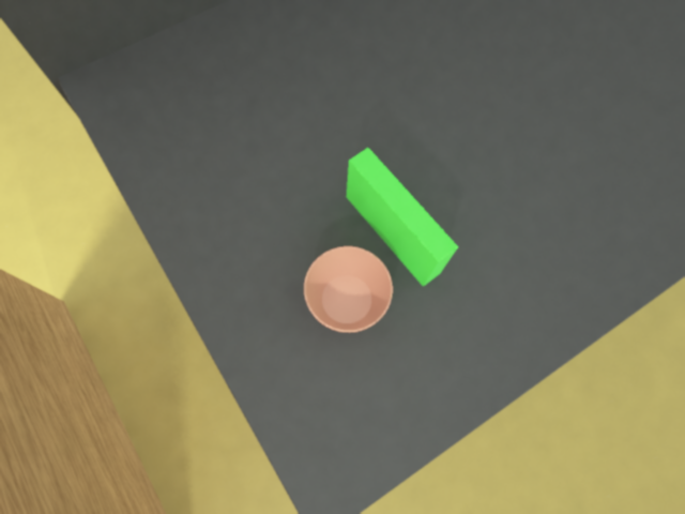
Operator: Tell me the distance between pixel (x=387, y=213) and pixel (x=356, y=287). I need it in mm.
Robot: 107 mm
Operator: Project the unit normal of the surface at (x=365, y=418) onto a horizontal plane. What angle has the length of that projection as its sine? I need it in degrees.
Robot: 0 deg
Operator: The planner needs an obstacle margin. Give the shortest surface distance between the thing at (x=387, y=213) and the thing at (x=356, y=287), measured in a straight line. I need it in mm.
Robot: 37 mm
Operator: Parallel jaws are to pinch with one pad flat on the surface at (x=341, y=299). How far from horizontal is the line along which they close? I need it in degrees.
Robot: 90 deg
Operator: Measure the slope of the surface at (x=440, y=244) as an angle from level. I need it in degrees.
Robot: 0 deg
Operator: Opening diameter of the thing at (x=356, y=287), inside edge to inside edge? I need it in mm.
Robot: 100 mm
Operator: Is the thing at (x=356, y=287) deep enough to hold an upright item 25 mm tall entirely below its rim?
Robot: Yes
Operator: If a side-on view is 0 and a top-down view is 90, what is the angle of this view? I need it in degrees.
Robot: 70 deg
